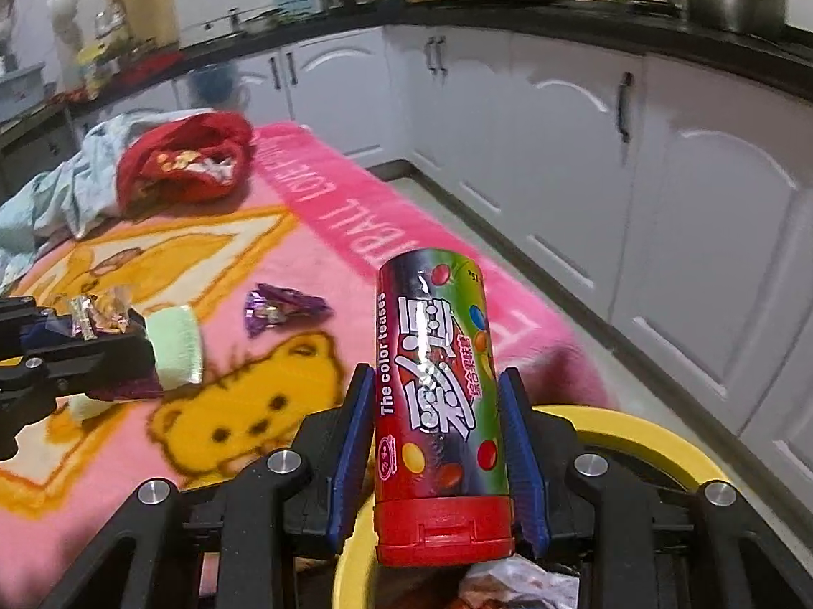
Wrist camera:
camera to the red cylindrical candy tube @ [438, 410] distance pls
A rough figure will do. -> Approximately 10cm.
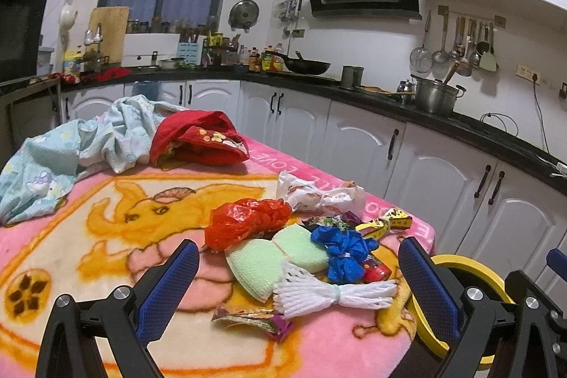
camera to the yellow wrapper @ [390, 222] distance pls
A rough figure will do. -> Approximately 39cm.
